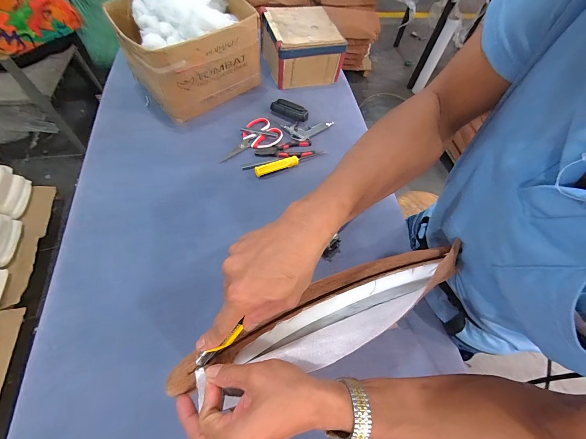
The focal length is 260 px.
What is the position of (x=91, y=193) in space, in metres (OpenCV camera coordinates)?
(-0.487, -0.062, 0.633)

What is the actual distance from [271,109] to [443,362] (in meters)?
0.741

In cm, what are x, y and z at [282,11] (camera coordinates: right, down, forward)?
(-3.2, -63.5, 80.1)

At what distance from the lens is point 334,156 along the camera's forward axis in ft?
2.336

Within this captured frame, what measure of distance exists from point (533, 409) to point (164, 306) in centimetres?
52.7

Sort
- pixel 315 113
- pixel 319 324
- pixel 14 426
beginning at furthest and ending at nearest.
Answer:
pixel 315 113
pixel 14 426
pixel 319 324

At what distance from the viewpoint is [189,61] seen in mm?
613

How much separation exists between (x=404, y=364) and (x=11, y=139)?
225.5 centimetres

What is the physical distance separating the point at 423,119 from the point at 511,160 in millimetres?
90

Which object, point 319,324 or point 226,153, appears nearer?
point 319,324

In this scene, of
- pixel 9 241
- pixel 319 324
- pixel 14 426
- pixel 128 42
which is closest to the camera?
pixel 319 324

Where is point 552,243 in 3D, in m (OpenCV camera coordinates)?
(0.193, 0.018, 0.195)

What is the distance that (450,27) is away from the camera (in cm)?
166.1

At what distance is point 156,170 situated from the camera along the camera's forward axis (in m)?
0.673

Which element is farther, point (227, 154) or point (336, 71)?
point (336, 71)

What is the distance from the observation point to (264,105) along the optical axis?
0.790m

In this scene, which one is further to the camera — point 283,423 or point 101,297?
point 101,297

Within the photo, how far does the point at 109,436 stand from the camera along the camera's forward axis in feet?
1.333

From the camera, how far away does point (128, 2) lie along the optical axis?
25.91 inches

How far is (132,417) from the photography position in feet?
1.372

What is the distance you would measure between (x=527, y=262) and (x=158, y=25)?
0.815 meters

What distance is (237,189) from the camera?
637 millimetres

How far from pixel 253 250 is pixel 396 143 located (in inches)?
7.20
